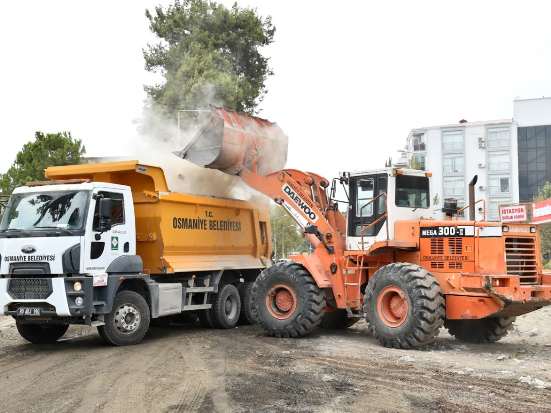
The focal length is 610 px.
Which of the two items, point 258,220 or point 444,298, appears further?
point 258,220

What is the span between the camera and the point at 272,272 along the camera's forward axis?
1229 centimetres

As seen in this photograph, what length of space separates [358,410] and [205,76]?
737 inches

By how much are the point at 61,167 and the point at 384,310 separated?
6605 mm

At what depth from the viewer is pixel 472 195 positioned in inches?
428

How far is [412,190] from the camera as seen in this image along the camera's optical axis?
11654 mm

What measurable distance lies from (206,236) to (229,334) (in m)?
2.10

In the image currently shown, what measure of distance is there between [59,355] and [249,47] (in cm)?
1868

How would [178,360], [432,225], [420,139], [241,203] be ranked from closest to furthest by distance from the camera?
[178,360]
[432,225]
[241,203]
[420,139]

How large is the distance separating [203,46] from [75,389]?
19.5m

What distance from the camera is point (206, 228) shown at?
12970mm

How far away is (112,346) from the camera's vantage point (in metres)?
10.4

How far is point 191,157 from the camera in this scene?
12956 mm

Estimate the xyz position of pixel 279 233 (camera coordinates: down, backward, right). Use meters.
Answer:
(2.88, -65.02, 0.38)

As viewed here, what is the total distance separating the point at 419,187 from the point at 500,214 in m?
15.0

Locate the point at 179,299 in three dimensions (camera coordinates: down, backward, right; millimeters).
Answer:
(1813, -11916, -1880)

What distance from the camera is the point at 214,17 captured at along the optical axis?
25165 millimetres

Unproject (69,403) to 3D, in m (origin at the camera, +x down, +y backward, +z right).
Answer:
(2.12, -6.52, -2.21)

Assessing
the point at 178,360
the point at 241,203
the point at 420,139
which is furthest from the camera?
the point at 420,139

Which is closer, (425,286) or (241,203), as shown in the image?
(425,286)

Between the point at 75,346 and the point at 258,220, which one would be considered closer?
the point at 75,346

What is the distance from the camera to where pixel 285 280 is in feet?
39.3

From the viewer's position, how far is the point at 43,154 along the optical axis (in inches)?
990
